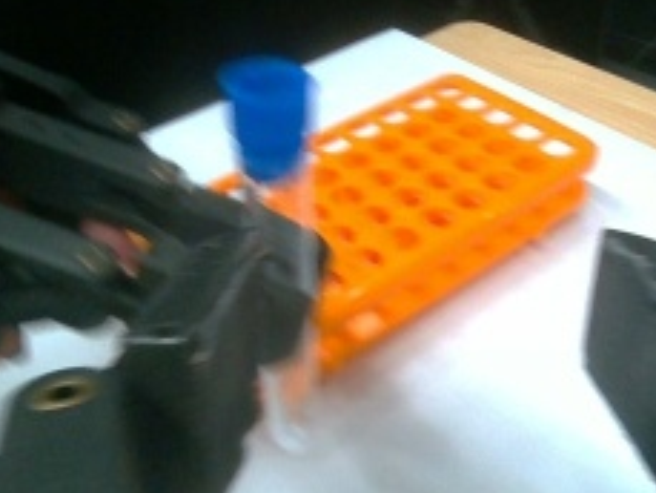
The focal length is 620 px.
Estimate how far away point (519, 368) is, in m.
0.299
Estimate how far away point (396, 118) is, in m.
0.414
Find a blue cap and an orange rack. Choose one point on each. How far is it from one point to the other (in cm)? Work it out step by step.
Blue cap: pixel (267, 81), depth ≈ 11.5 cm
Orange rack: pixel (448, 173), depth ≈ 33.7 cm
Difference in the image plane ≈ 6.4 cm
Depth difference = 33.7 - 11.5 = 22.2 cm
Total distance = sqrt(difference in the image plane^2 + depth difference^2) = sqrt(6.4^2 + 22.2^2) = 23.1 cm
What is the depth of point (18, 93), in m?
0.167
